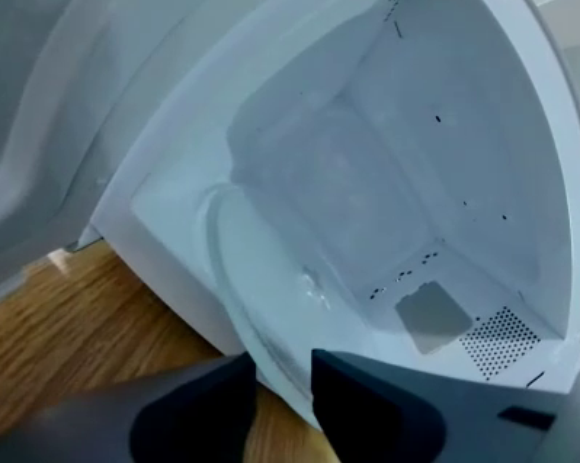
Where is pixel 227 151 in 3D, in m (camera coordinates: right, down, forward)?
(-0.053, -0.069, 0.179)

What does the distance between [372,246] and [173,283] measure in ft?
1.005

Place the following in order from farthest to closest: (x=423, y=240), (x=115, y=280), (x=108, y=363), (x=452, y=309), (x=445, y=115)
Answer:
(x=423, y=240)
(x=452, y=309)
(x=445, y=115)
(x=115, y=280)
(x=108, y=363)

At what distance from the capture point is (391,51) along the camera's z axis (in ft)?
0.425

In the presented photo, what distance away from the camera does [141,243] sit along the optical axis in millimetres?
86

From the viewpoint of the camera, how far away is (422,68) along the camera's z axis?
125mm

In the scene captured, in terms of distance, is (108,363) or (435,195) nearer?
(108,363)

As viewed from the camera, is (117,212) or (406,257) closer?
(117,212)

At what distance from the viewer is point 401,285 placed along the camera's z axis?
1.010 feet

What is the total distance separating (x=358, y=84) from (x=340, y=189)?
0.463 feet

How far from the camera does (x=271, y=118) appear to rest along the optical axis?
223 mm

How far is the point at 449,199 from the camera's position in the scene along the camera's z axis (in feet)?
0.790

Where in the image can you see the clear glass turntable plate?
(252,263)

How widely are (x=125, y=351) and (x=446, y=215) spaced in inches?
14.00

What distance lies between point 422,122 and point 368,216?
15.9 centimetres

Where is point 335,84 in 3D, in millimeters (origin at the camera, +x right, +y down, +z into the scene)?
(50, -161, 215)

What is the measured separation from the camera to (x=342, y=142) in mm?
292

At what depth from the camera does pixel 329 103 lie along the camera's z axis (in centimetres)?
26.4
